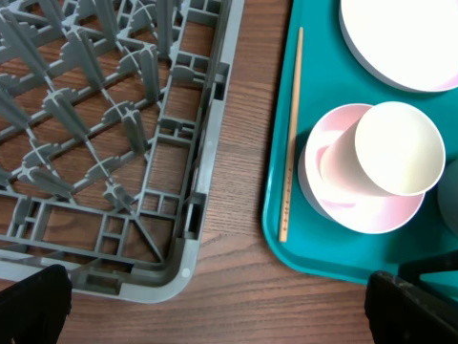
Operator: If the white cup were reflected across the gripper in the camera view, which side of the gripper would it end up on, right or left?
Robot: Left
Operator: Would lifting the pink bowl at [372, 215] straight up in the picture leave it on the left side of the image?
Robot: No
Operator: To put the white cup at the image centre by turning the camera, should the camera turn right or left?
Robot: Right
